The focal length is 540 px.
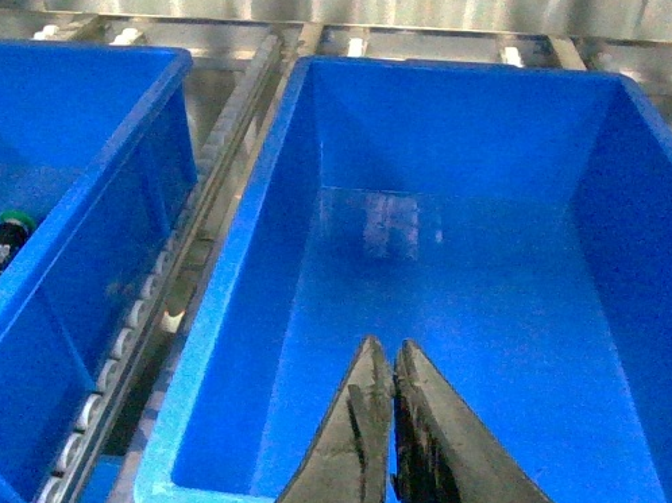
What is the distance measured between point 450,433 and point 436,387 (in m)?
0.010

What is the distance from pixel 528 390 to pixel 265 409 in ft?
0.764

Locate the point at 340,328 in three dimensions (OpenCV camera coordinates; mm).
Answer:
(5, 76, 535)

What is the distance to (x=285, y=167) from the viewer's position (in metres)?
0.511

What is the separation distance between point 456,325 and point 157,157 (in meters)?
0.351

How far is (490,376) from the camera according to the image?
1.616 feet

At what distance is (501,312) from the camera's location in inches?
21.66

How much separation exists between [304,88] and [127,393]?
357mm

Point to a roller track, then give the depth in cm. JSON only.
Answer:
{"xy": [163, 298], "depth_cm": 54.5}

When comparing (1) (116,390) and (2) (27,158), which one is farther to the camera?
(2) (27,158)

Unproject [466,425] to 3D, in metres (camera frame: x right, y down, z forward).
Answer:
(0.018, 0.024, 0.076)

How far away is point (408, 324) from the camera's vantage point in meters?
0.538

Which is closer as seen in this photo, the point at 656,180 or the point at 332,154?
the point at 656,180

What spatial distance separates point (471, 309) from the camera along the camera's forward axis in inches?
21.75

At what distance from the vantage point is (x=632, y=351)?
488 millimetres

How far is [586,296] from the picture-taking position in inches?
22.40

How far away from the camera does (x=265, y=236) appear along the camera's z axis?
1.423 ft
